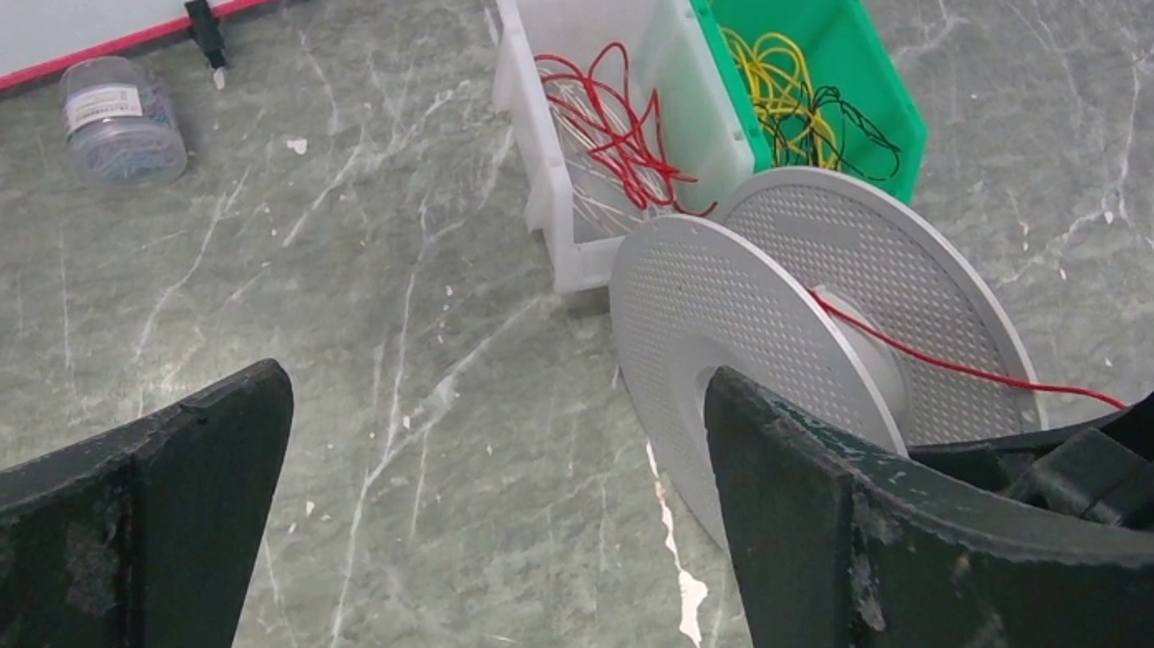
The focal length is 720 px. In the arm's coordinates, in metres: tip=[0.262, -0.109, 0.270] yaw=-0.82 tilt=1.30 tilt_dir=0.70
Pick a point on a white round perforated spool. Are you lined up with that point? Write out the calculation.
White round perforated spool: pixel (710, 307)
Where the gripper would land if lowered straight down: (432, 514)
Offset right in the image: about 0.103 m
Offset up in the image: about 0.069 m
Image right, in the arm's axes = (cos(yaw), sin(yaw)) = (cos(-0.82), sin(-0.82)) = (0.682, -0.731)
Image up, in the arm's axes = (-sin(yaw), cos(yaw)) = (0.731, 0.682)
Move = offset right * image right + offset up * image up = 0.103 * (0.682, -0.731) + 0.069 * (0.731, 0.682) = (0.121, -0.028) m
New position = tip + move = (0.262, -0.109) + (0.121, -0.028) = (0.383, -0.137) m
Length of the move = sqrt(0.121^2 + (-0.028)^2) = 0.124 m
Lined up (within 0.02 m)? 0.124 >= 0.02, so no
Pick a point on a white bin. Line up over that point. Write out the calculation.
White bin: pixel (564, 14)
Where the gripper would land if lowered straight down: (432, 514)
Offset right in the image: about 0.060 m
Offset up in the image: about 0.291 m
Image right, in the arm's axes = (cos(yaw), sin(yaw)) = (cos(-0.82), sin(-0.82)) = (0.682, -0.731)
Image up, in the arm's axes = (-sin(yaw), cos(yaw)) = (0.731, 0.682)
Move = offset right * image right + offset up * image up = 0.060 * (0.682, -0.731) + 0.291 * (0.731, 0.682) = (0.254, 0.155) m
New position = tip + move = (0.262, -0.109) + (0.254, 0.155) = (0.516, 0.046) m
Length of the move = sqrt(0.254^2 + 0.155^2) = 0.298 m
Lined up before the move (within 0.02 m)? 0.298 >= 0.02, so no
